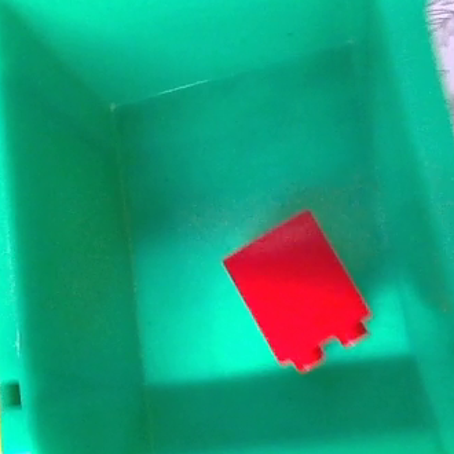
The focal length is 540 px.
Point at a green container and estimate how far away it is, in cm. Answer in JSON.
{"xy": [165, 110], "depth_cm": 21.6}
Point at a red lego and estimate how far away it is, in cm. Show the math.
Position in the image: (297, 289)
Opposite edges: (263, 235), (326, 340)
Apparent span = √((326 − 263)² + (340 − 235)²) = 122 px
Physical span ≈ 3.8 cm
Depth = focal length × physical span ÷ apparent span = 540 × 3.8 ÷ 122 = 16.8 cm
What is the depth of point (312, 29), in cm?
19.0
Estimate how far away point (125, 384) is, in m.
0.193
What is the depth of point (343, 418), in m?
0.188
